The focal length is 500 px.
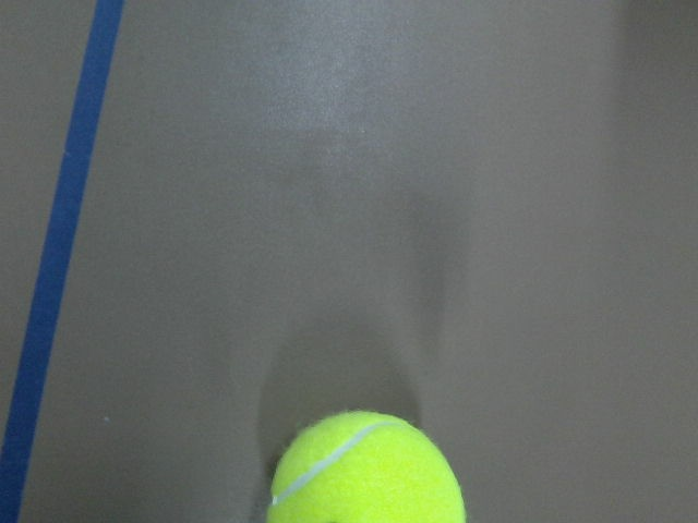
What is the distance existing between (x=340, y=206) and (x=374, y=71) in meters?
0.064

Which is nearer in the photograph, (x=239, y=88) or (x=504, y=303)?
(x=239, y=88)

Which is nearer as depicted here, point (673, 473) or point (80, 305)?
point (80, 305)

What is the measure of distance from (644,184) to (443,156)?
0.109 metres

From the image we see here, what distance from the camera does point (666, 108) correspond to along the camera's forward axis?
259 millimetres

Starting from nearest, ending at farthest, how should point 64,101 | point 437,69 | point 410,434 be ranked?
point 410,434
point 64,101
point 437,69

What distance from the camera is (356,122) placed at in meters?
0.223

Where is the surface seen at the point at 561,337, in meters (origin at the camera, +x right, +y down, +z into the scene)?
(0.101, 0.037, 0.239)

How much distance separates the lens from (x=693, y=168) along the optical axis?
261mm

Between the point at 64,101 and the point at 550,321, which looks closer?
the point at 64,101

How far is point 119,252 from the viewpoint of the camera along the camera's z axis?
19.9 centimetres

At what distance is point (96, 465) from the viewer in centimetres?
19.4

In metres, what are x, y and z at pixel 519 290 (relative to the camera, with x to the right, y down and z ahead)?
(0.080, 0.014, 0.236)

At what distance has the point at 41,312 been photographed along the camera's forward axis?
0.192 m

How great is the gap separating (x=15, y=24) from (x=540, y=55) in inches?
9.03

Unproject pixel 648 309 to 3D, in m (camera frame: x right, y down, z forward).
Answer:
(0.149, 0.025, 0.250)

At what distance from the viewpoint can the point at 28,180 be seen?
0.635 ft

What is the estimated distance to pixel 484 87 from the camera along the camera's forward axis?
238 millimetres

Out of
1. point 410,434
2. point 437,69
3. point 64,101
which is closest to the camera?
point 410,434

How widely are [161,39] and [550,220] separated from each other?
0.191 metres

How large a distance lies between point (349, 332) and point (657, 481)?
0.567 ft

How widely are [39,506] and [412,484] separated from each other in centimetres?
14.2

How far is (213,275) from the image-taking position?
207mm
